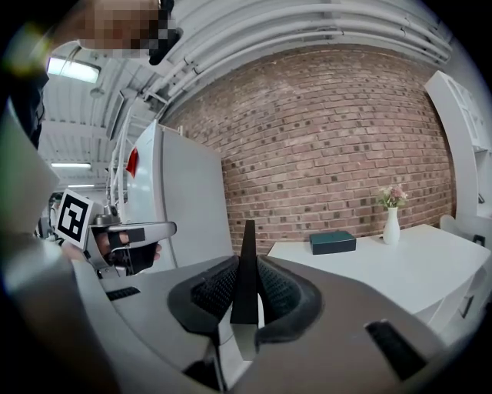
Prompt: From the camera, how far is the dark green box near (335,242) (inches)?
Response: Roughly 20.4 inches

